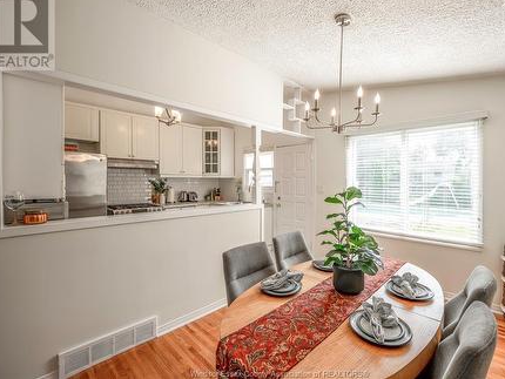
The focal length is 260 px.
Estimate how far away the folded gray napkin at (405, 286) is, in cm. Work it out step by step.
Opposite edges: (390, 282), (416, 282)
Real size ≈ 16.6 cm
Apparent size = 416 - 390 = 26 px
Depth = focal length * real size / apparent size = 260 * 16.6 / 26 = 166.0 cm
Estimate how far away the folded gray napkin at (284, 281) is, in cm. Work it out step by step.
Opposite edges: (260, 285), (302, 273)
Real size ≈ 27.9 cm
Apparent size = sqrt((302 - 260)^2 + (285 - 273)^2) = 44 px
Depth = focal length * real size / apparent size = 260 * 27.9 / 44 = 164.9 cm
